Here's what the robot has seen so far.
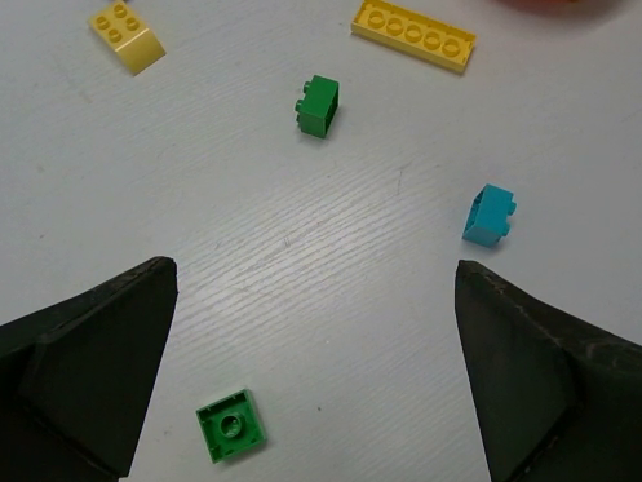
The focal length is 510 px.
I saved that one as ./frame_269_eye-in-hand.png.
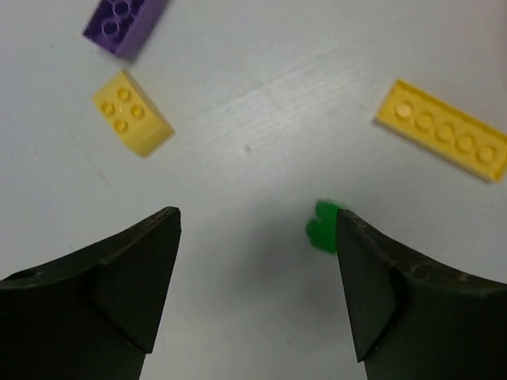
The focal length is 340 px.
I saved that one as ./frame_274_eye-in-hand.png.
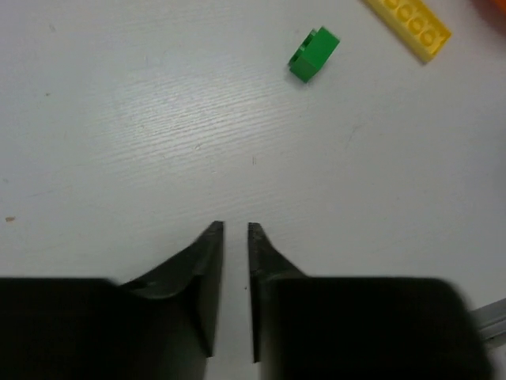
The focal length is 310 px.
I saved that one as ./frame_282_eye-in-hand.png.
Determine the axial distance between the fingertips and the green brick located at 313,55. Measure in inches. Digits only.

6.2

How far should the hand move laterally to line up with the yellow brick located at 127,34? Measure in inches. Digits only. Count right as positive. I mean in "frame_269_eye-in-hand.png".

-6.0

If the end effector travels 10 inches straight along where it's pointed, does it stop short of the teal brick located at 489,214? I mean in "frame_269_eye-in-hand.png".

no

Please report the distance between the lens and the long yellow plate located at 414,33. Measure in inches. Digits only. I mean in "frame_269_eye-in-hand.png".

16.0

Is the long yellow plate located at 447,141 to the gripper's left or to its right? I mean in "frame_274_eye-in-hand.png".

right

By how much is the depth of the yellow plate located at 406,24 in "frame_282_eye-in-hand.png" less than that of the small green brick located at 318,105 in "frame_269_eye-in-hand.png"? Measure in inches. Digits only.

2.9

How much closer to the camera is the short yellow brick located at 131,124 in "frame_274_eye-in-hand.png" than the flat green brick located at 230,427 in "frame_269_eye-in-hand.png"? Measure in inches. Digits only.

2.4

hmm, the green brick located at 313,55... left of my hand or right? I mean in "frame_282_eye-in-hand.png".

right

